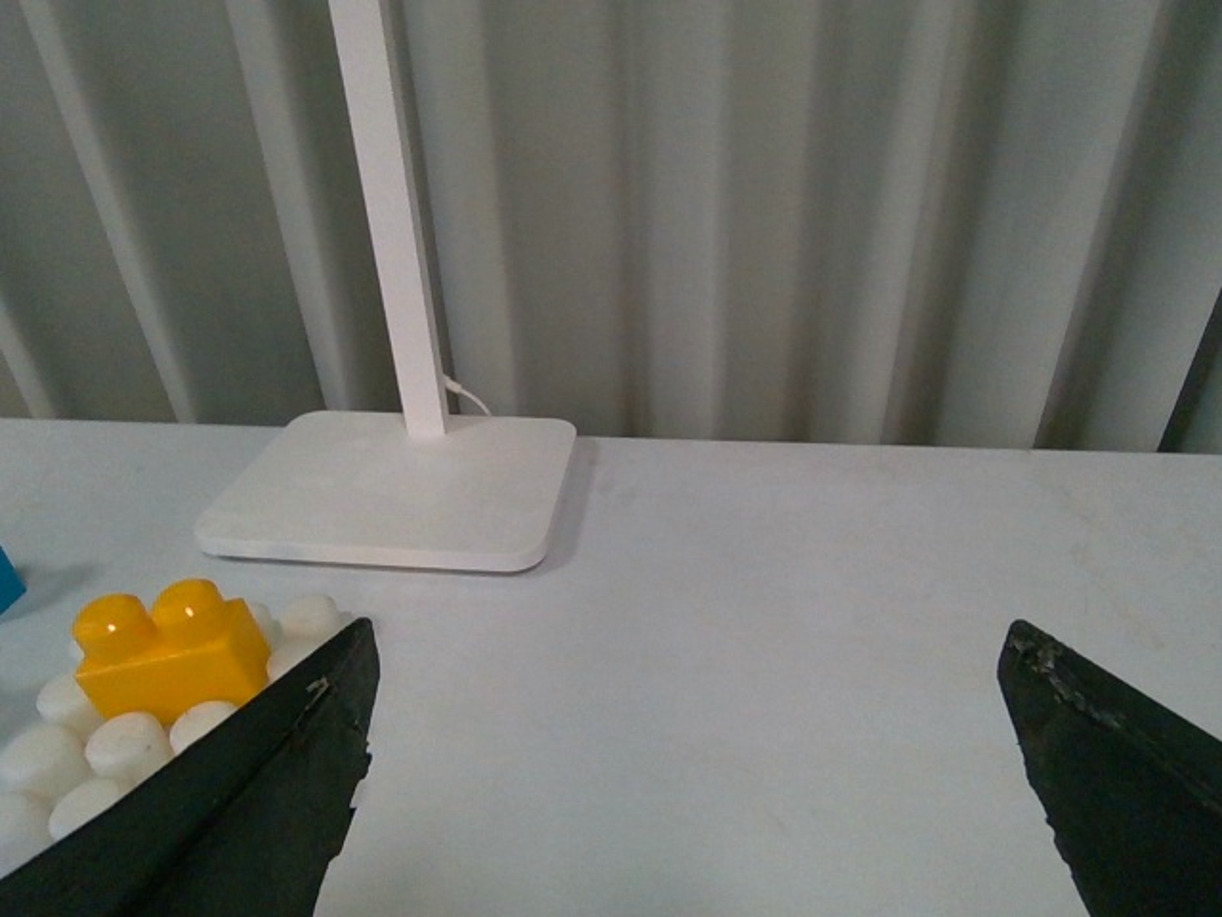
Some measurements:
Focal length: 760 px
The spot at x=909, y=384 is 16 millimeters above the table.
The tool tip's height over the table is 195 millimeters.
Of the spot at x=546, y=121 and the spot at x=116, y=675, the spot at x=546, y=121 is higher.
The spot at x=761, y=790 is 0 millimeters above the table.
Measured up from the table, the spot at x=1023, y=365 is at 52 millimeters.
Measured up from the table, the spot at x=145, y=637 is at 63 millimeters.
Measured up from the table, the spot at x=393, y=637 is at 0 millimeters.
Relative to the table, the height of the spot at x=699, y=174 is 175 millimeters.
